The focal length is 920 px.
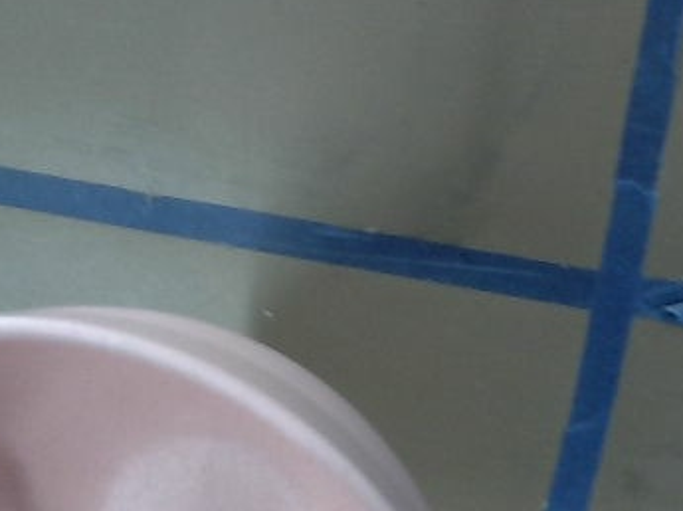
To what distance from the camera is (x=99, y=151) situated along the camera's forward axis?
23.6 cm

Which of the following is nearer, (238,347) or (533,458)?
(238,347)

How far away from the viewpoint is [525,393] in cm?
22.6

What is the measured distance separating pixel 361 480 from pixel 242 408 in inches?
1.92

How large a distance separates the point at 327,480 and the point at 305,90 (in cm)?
9.4

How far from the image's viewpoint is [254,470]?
0.613 feet

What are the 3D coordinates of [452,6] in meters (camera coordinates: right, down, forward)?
(0.026, -0.057, 0.215)

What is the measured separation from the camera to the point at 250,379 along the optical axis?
0.16 metres

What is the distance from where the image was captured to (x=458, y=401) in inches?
9.03

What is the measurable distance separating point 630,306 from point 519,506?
0.193 ft

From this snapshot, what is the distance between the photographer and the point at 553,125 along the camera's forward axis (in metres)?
0.21

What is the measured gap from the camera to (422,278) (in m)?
0.23

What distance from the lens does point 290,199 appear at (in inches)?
9.01

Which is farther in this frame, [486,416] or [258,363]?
[486,416]

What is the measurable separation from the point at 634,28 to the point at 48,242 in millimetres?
154

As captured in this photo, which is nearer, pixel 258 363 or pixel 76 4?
pixel 258 363

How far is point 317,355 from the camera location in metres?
0.23

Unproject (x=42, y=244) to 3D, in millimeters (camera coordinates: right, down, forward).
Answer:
(-77, -3, 242)

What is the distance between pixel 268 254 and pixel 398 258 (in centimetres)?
3.3

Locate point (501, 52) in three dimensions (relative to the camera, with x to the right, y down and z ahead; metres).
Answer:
(0.037, -0.047, 0.214)

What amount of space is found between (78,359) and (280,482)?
0.05m
